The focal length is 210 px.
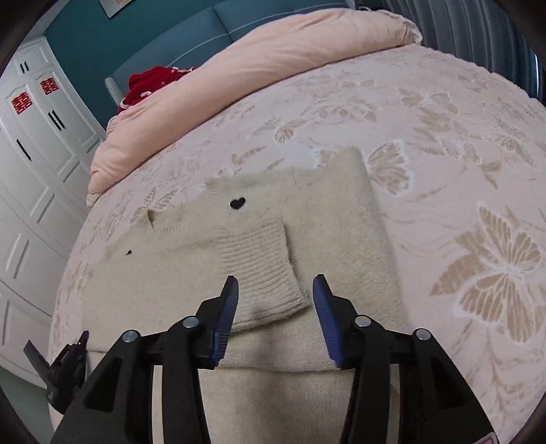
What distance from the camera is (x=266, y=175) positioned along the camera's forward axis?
0.878ft

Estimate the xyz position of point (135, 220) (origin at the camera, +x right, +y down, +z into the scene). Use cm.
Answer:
(-29.8, -1.9, 38.2)

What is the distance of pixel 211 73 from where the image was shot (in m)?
0.559

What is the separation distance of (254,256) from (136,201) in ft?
1.419

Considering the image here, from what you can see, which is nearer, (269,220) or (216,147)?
(269,220)

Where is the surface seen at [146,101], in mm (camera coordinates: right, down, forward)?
(-598, -596, 723)

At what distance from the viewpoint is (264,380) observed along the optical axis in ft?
0.409

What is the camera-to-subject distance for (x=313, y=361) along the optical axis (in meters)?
0.116

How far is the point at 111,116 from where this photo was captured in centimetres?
129.3

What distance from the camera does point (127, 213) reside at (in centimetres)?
42.7

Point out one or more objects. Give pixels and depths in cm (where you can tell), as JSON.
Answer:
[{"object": "rolled pink duvet", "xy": [239, 61], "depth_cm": 55.9}, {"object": "pink butterfly-patterned bedspread", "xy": [478, 154]}, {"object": "small black heart", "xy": [237, 203], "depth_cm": 25.1}, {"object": "cream knitted sweater", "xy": [341, 212], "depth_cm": 16.6}, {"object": "red garment", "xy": [150, 84], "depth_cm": 75.7}]

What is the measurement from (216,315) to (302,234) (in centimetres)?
11.4

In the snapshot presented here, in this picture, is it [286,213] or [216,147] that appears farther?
[216,147]

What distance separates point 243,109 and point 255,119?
130 mm

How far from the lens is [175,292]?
0.199m

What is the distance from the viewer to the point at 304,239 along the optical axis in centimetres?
17.6

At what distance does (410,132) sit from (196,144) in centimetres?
47.9

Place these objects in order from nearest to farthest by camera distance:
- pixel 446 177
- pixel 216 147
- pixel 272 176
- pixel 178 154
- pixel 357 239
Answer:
pixel 357 239
pixel 446 177
pixel 272 176
pixel 216 147
pixel 178 154
